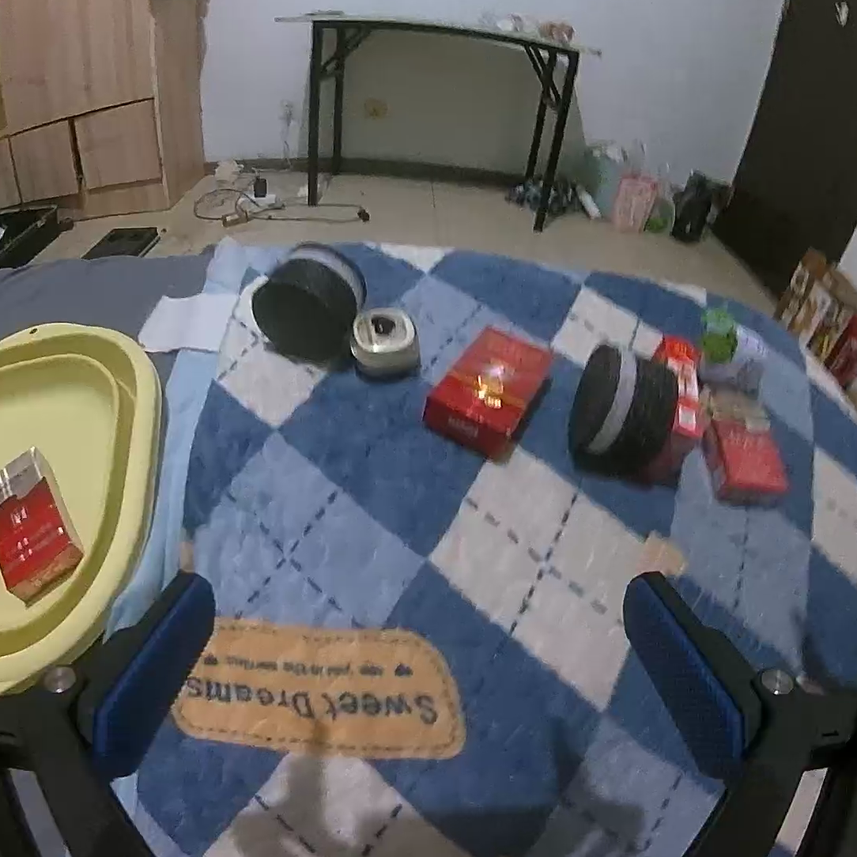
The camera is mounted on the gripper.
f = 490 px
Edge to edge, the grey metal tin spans 45 mm.
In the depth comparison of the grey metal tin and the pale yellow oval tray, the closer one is the pale yellow oval tray.
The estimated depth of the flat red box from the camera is 298 mm.
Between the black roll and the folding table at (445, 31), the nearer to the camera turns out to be the black roll.
